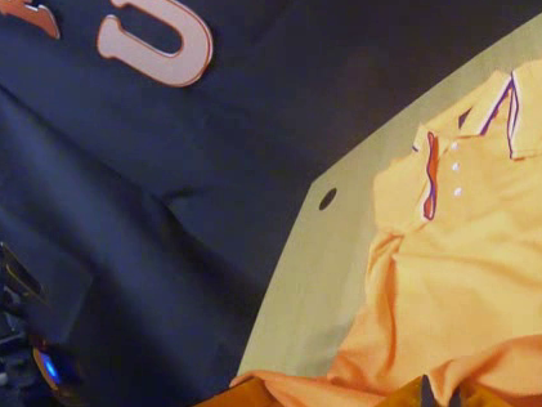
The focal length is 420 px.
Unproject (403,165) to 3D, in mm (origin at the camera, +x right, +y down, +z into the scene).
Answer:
(179, -60, 542)

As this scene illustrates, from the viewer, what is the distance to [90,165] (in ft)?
3.276

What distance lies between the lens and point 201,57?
76.9 centimetres

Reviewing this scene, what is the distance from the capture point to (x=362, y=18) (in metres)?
0.608

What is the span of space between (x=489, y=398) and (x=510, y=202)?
0.246 meters

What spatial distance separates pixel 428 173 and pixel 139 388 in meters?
1.062

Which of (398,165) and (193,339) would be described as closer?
(398,165)

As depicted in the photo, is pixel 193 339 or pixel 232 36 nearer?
pixel 232 36

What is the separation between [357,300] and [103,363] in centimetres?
93.3

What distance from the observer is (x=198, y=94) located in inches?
33.44

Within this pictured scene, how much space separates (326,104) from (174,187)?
467 millimetres

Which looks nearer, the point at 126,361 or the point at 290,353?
the point at 290,353

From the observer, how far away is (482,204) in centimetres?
33.5

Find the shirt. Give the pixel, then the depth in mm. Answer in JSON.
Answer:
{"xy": [495, 267], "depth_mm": 261}

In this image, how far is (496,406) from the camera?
10.0cm

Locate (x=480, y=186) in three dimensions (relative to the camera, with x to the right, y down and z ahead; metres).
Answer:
(0.197, -0.020, 0.355)

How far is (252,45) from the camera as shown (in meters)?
0.716

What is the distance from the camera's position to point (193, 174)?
1.009 metres
